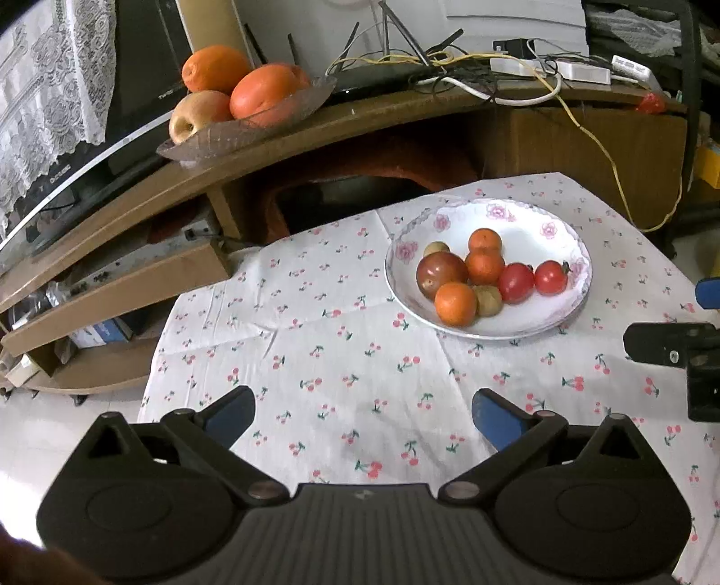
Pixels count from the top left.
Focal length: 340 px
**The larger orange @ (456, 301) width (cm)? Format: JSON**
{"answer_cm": 3.2}

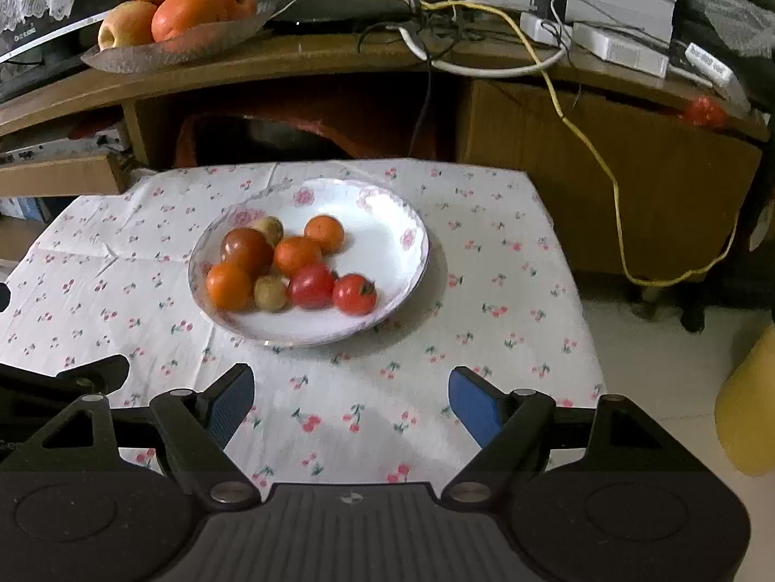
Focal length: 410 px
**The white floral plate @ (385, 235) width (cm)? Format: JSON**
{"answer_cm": 17.6}

